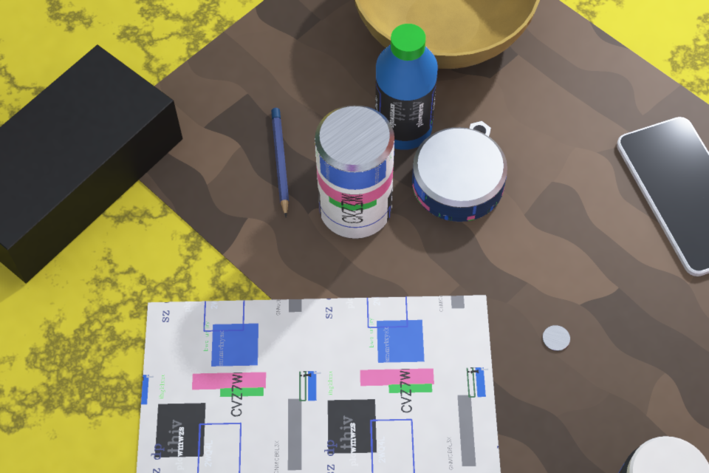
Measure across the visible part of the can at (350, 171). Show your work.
Physical span ≈ 6.3 cm
Endpoints: (317, 171), (392, 171)
Span in the image = 392 - 317 = 75 px
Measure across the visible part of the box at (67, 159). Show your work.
Physical span ≈ 11.6 cm
Endpoints: (21, 109), (109, 205)
Span in the image = sqrt((109 - 21)^2 + (205 - 109)^2) = 130 px
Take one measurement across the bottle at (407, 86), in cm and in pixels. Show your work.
Physical span ≈ 5.2 cm
Endpoints: (376, 86), (435, 87)
Span in the image = sqrt((435 - 376)^2 + (87 - 86)^2) = 59 px
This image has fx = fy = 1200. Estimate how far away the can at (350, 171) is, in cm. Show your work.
Distance = focal length * physical span / span in the image = 1200 * 6.3 / 75 = 100.8 cm
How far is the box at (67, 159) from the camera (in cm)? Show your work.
Distance = focal length * physical span / span in the image = 1200 * 11.6 / 130 = 107.1 cm
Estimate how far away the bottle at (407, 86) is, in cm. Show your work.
Distance = focal length * physical span / span in the image = 1200 * 5.2 / 59 = 105.8 cm
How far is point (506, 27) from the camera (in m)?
1.18
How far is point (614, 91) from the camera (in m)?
1.16
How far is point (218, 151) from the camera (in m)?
1.13
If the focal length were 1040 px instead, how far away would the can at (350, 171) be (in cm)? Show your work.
Distance = focal length * physical span / span in the image = 1040 * 6.3 / 75 = 87.4 cm
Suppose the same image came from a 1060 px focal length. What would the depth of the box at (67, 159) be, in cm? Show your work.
Distance = focal length * physical span / span in the image = 1060 * 11.6 / 130 = 94.6 cm
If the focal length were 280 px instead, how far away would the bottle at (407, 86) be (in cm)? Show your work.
Distance = focal length * physical span / span in the image = 280 * 5.2 / 59 = 24.7 cm
